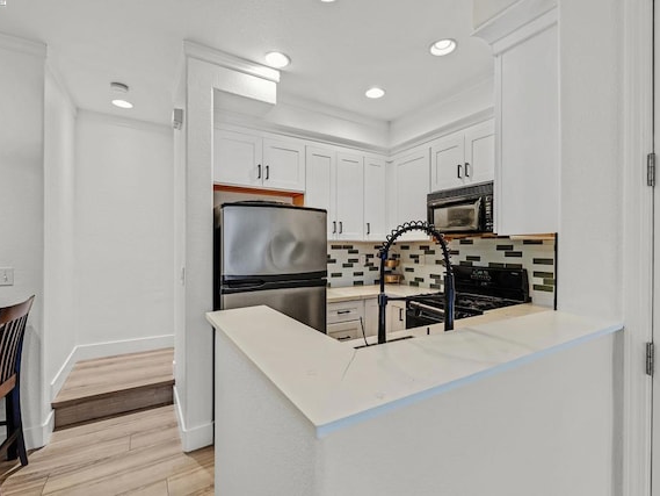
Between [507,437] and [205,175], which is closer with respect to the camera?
[507,437]

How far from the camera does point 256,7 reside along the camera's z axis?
1775 millimetres

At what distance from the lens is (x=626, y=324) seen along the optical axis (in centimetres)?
101

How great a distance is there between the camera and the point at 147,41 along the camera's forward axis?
2054mm

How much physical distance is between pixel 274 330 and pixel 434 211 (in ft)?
6.93

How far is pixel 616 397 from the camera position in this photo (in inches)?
39.9

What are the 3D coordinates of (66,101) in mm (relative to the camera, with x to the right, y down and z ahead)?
(-2200, -1223, 2819)

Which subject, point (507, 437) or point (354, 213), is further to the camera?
point (354, 213)

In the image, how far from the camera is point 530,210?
150 centimetres

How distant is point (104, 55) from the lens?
7.26ft

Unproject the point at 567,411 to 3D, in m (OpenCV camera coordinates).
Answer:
(0.66, 0.46, 0.89)

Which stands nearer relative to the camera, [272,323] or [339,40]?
[272,323]

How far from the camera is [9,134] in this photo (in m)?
2.09

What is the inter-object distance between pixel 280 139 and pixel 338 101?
0.64m

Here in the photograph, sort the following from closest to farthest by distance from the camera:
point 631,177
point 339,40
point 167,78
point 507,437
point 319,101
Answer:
point 507,437 < point 631,177 < point 339,40 < point 167,78 < point 319,101

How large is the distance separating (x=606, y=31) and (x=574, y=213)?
593 millimetres

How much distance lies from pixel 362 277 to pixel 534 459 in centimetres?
298

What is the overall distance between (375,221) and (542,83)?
214cm

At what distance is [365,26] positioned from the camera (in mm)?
1920

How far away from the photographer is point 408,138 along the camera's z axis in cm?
322

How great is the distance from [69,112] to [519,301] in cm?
408

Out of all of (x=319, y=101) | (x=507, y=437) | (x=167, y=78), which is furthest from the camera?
(x=319, y=101)

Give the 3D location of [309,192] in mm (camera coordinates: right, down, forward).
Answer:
(-189, -516, 3057)
